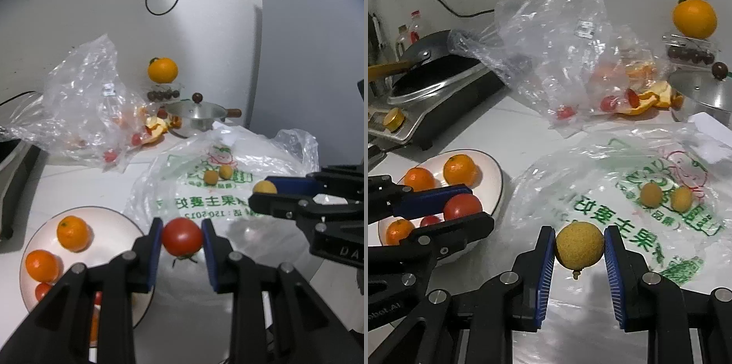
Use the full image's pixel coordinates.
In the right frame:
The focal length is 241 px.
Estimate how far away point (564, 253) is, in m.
0.11
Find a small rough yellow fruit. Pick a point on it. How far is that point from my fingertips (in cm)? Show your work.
Where the fingertips would meet: at (581, 235), depth ≈ 12.9 cm
Small rough yellow fruit: at (581, 245), depth ≈ 11.1 cm
Forward = object depth - fingertip depth = 11.1 - 12.9 = -1.8 cm
Right of the fingertips ≈ 0.0 cm
Down from the fingertips ≈ 0.0 cm
Straight-line distance = sqrt(forward^2 + right^2 + down^2) = sqrt((-1.8)^2 + 0.0^2 + 0.0^2) = 1.8 cm
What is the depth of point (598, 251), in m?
0.11
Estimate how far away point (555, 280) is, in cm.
19.9
